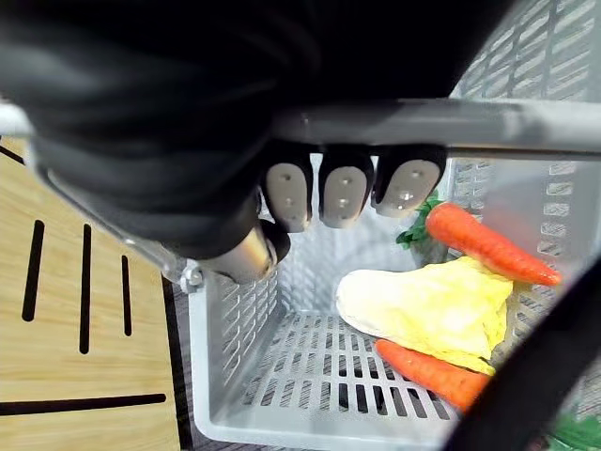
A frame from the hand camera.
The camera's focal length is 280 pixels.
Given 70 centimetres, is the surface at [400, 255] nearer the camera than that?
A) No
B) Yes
B
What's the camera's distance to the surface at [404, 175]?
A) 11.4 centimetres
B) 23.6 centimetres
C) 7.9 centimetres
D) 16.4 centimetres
C
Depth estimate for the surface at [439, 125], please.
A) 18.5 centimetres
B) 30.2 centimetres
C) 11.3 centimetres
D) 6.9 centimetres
D
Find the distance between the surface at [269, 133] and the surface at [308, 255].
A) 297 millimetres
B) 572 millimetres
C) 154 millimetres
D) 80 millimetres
A
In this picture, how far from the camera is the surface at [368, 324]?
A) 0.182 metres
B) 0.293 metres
B
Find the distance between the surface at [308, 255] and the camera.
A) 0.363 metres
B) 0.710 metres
A
